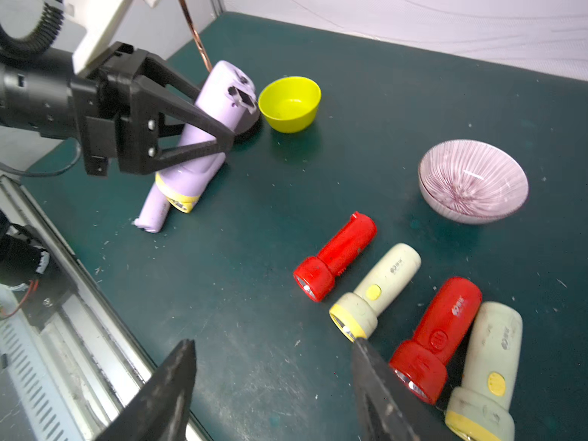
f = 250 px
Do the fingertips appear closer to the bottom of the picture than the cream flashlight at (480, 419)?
No.
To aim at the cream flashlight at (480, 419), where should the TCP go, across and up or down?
Right: 0.176 meters / down: 0.155 meters.
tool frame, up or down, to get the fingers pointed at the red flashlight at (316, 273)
Down.
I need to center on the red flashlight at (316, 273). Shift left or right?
Right.
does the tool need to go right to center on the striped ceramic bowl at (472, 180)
Yes.
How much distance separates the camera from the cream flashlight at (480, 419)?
Approx. 0.212 meters.
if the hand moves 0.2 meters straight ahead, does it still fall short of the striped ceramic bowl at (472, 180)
Yes.
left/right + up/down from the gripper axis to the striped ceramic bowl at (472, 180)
Right: 0.278 meters / down: 0.036 meters.
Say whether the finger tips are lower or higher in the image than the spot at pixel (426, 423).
Higher.
